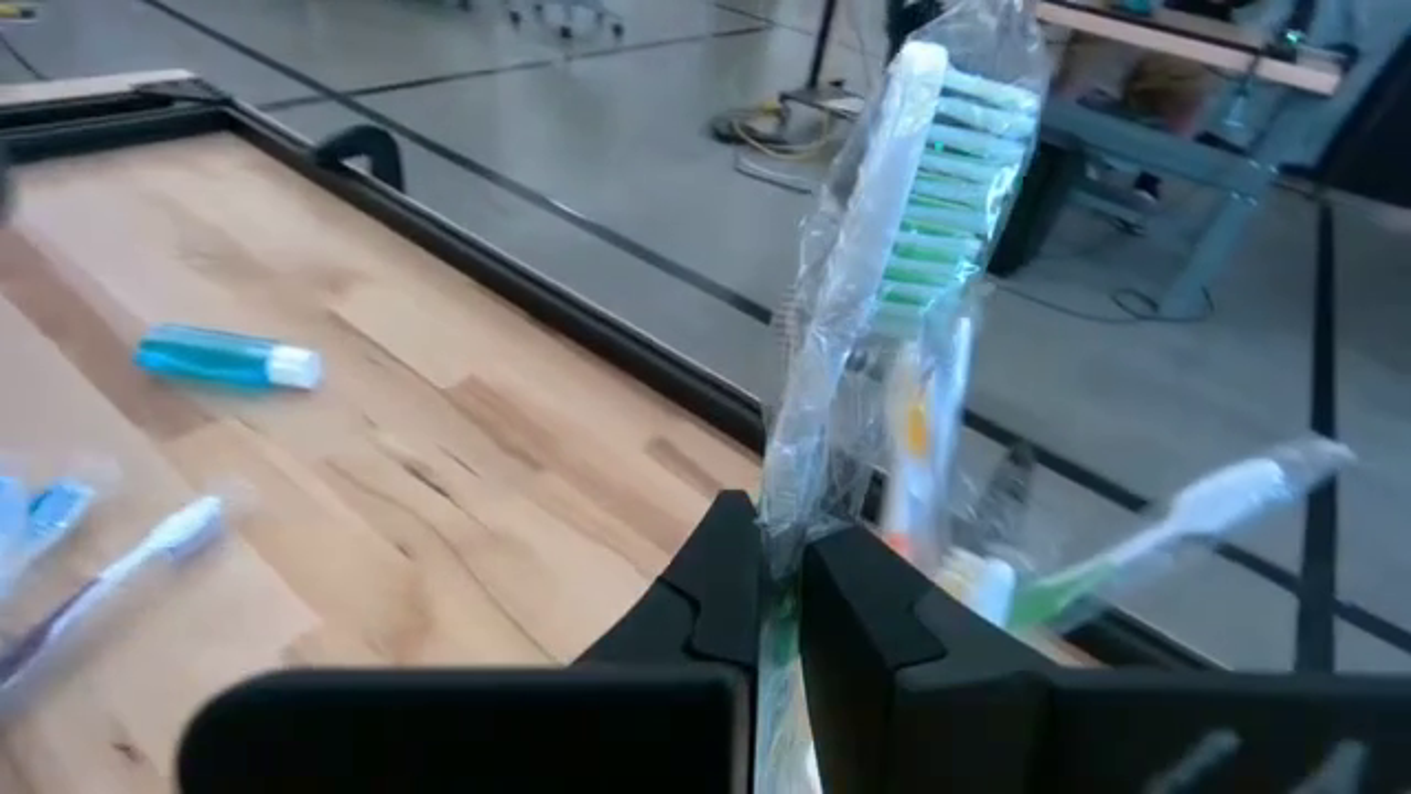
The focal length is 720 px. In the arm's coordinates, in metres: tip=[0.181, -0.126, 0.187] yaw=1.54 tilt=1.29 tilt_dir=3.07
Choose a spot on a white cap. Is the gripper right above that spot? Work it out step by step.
White cap: pixel (292, 365)
Going straight down, the gripper lands at: (775, 522)
Offset right in the image ≈ -0.221 m
Offset up in the image ≈ 0.254 m
Image right, in the arm's axes = (cos(yaw), sin(yaw)) = (cos(1.54), sin(1.54)) = (0.031, 1.000)
Image up, in the arm's axes = (-sin(yaw), cos(yaw)) = (-1.000, 0.031)
Move = offset right × image right + offset up × image up = -0.221 × (0.031, 1.000) + 0.254 × (-1.000, 0.031) = (-0.261, -0.213) m
Target = tip + move = (0.181, -0.126) + (-0.261, -0.213) = (-0.080, -0.339) m
Length of the move = √((-0.261)² + (-0.213)²) = 0.337 m
Lined up (within 0.02 m)? 0.337 ≥ 0.02, so no
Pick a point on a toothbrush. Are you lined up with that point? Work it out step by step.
Toothbrush: pixel (192, 526)
Going straight down, the gripper lands at: (775, 522)
Offset right in the image ≈ -0.215 m
Offset up in the image ≈ 0.142 m
Image right, in the arm's axes = (cos(yaw), sin(yaw)) = (cos(1.54), sin(1.54)) = (0.031, 1.000)
Image up, in the arm's axes = (-sin(yaw), cos(yaw)) = (-1.000, 0.031)
Move = offset right × image right + offset up × image up = -0.215 × (0.031, 1.000) + 0.142 × (-1.000, 0.031) = (-0.149, -0.211) m
Target = tip + move = (0.181, -0.126) + (-0.149, -0.211) = (0.032, -0.337) m
Length of the move = √((-0.149)² + (-0.211)²) = 0.258 m
Lined up (within 0.02 m)? 0.258 ≥ 0.02, so no
